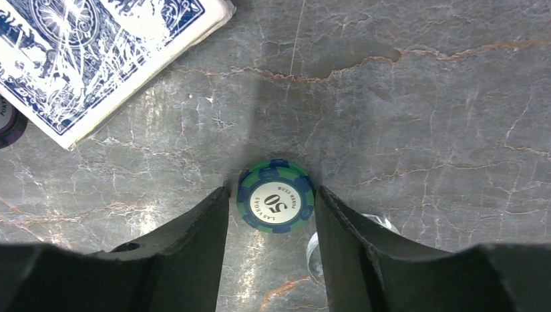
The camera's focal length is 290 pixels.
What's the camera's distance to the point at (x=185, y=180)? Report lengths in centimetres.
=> 14.9 centimetres
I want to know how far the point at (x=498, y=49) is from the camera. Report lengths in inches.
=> 4.7 inches
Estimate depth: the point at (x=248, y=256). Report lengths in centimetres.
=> 17.3 centimetres
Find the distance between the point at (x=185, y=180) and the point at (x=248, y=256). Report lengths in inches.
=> 2.4 inches
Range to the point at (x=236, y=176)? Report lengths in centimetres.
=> 14.8 centimetres
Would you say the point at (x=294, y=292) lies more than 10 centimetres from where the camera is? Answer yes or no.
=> Yes
